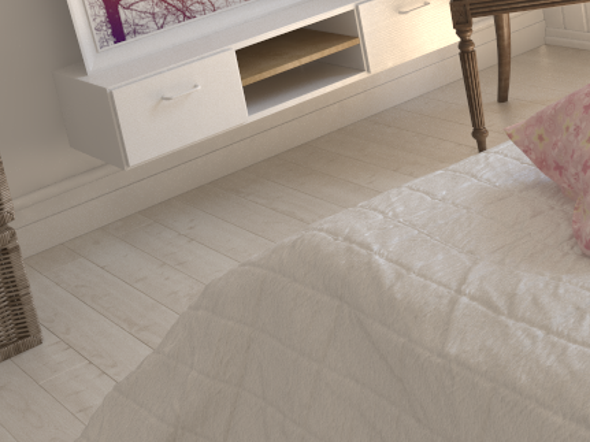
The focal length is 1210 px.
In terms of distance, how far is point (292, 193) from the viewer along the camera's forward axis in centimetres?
322

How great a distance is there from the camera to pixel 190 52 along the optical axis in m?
3.00

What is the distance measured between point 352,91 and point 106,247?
0.94 meters

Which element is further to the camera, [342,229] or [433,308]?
[342,229]

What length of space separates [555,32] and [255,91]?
1.25 metres

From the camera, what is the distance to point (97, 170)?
3215mm

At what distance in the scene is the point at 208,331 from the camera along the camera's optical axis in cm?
175

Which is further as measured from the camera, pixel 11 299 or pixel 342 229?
pixel 11 299

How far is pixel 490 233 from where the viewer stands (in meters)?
1.56

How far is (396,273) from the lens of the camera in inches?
58.8

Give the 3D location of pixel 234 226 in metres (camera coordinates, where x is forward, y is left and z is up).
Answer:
(3.09, 0.15, -0.01)

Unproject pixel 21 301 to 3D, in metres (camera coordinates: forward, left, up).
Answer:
(2.64, 0.58, -0.17)

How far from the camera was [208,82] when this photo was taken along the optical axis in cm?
297

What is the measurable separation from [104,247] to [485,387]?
1977mm

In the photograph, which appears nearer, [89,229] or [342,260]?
[342,260]

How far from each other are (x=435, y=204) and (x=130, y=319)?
3.97 feet

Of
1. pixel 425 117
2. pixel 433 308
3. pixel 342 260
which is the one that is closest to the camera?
pixel 433 308

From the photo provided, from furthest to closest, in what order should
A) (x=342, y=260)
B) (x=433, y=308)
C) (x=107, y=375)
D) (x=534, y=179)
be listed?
(x=107, y=375) > (x=534, y=179) > (x=342, y=260) > (x=433, y=308)

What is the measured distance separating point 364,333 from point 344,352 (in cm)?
5

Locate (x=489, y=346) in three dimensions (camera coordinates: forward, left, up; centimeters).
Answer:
(131, -20, -13)

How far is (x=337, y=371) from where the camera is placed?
1.53 metres

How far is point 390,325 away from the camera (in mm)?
1441

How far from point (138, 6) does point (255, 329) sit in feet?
5.09
